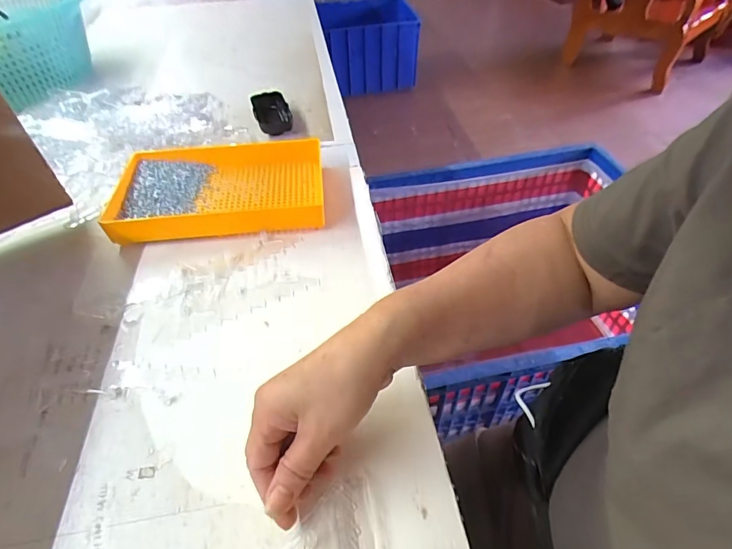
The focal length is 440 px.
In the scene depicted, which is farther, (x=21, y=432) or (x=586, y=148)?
(x=586, y=148)

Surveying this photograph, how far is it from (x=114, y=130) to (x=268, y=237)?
311 mm

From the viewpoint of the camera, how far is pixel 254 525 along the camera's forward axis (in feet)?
0.972

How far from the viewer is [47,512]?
30.3cm

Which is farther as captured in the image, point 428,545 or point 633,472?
point 428,545

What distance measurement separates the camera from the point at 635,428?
22.8cm

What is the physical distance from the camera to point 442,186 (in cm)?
114.7

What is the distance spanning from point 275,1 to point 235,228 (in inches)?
33.80

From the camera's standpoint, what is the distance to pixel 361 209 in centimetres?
52.4

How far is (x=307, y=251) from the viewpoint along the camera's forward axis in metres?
0.480

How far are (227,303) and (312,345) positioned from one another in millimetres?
101

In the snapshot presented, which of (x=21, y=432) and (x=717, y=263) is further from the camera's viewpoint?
(x=21, y=432)

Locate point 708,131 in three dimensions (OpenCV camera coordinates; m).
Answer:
(0.187, -0.078, 0.238)

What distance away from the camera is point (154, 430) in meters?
0.343

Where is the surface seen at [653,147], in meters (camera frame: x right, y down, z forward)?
(1.514, -0.670, 2.293)

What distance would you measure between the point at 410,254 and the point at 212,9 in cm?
79.8

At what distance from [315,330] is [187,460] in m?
0.149

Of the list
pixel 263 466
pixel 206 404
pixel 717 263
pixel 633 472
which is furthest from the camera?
pixel 206 404

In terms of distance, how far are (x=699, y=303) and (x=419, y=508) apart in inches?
8.40

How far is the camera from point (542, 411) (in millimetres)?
400

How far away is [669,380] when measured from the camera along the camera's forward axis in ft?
0.696

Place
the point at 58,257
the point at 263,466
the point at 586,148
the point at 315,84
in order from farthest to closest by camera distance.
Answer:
the point at 586,148 > the point at 315,84 > the point at 58,257 > the point at 263,466

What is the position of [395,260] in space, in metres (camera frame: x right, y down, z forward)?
(0.090, -0.043, 1.323)
